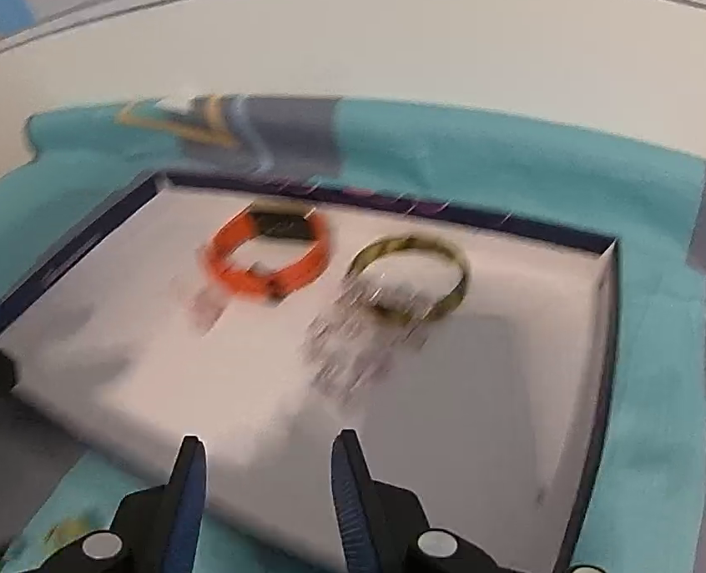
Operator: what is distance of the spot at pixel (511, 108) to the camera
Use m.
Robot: 0.310 m
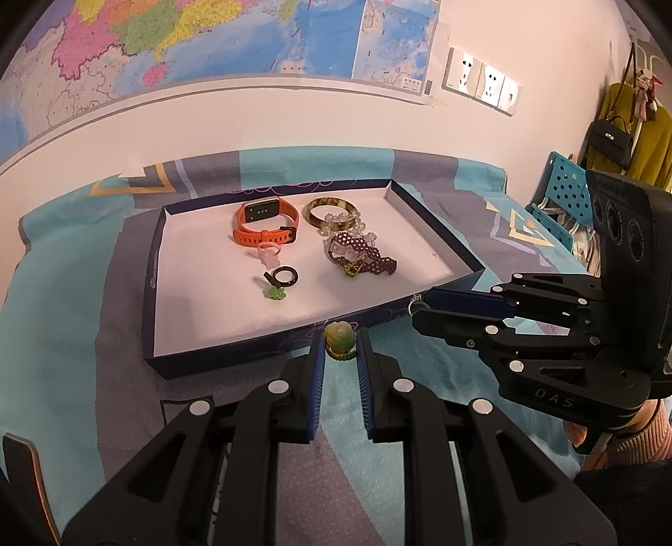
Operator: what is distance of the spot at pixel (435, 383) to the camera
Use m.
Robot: 0.174 m
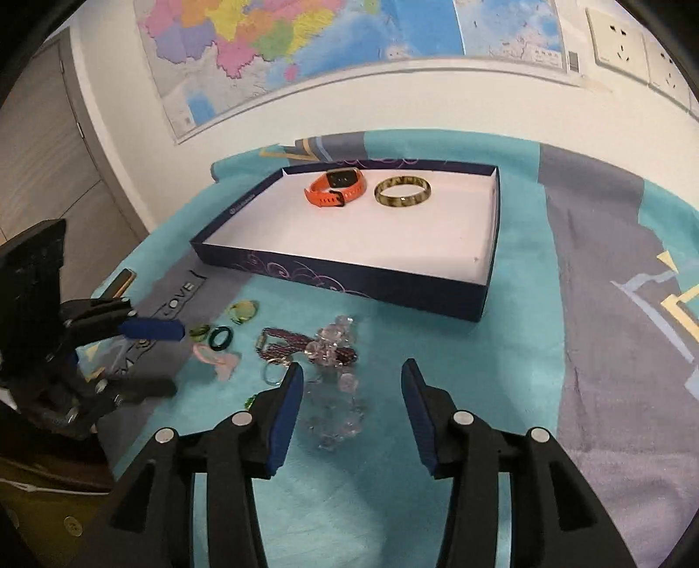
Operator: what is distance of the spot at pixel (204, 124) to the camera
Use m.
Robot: 0.480 m
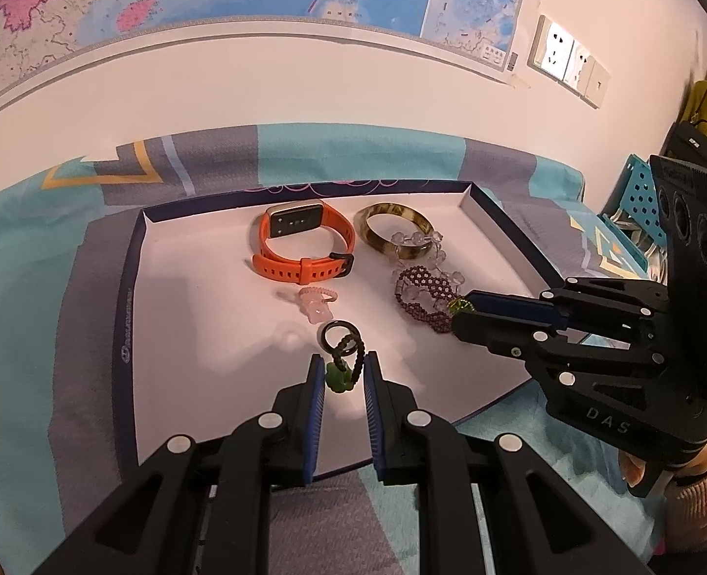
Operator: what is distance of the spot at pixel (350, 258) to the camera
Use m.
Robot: 0.189 m
